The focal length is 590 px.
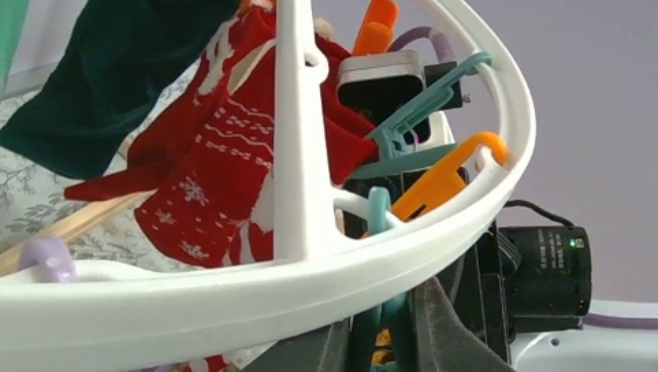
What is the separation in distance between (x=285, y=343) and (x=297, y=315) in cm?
1.7

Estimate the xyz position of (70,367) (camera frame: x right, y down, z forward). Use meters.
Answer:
(-0.041, 0.029, 0.097)

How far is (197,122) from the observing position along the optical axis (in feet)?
0.889

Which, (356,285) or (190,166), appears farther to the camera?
(190,166)

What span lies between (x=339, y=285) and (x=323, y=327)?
0.045 feet

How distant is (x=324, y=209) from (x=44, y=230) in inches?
21.45

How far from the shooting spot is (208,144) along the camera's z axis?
0.870 ft

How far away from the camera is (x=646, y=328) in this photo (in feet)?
1.262

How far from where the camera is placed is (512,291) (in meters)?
0.342

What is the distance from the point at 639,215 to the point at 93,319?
80.3 centimetres

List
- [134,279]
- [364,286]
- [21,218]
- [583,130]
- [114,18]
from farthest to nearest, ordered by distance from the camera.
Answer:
[583,130], [21,218], [114,18], [364,286], [134,279]

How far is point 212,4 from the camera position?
296 millimetres

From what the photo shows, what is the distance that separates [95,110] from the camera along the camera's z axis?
320 millimetres

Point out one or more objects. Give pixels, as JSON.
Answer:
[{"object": "ring", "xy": [222, 298]}]

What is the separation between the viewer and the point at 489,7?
2.438 feet

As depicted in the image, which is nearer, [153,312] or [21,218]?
[153,312]

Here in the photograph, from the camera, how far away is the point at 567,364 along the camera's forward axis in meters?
0.378

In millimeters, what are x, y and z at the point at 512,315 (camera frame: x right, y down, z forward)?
(113, 80, 351)
